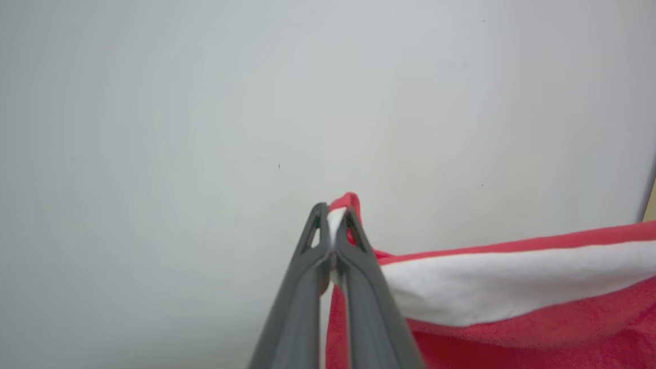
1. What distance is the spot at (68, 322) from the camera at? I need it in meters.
Approximately 0.517 meters.
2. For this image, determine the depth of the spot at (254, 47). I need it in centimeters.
Approximately 51.3 centimeters.
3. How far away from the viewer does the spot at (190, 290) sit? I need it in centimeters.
Approximately 57.6 centimeters.
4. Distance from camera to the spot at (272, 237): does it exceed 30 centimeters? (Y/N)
Y.
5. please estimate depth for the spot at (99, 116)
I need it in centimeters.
Approximately 46.0 centimeters.
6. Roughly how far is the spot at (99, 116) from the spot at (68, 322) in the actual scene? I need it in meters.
Approximately 0.400 meters.
